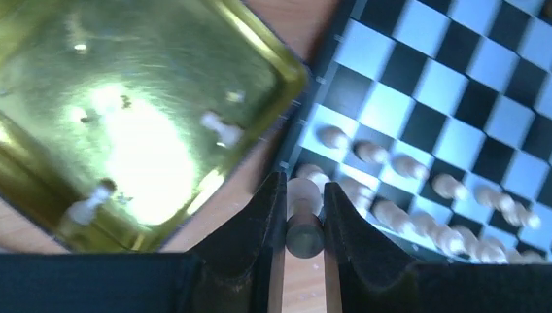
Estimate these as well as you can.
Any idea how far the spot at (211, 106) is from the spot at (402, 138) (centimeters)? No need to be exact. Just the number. 14
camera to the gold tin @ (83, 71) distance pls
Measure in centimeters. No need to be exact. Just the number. 28
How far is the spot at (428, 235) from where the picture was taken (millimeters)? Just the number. 304
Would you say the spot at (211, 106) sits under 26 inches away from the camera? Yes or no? yes
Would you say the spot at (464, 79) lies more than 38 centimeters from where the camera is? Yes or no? no
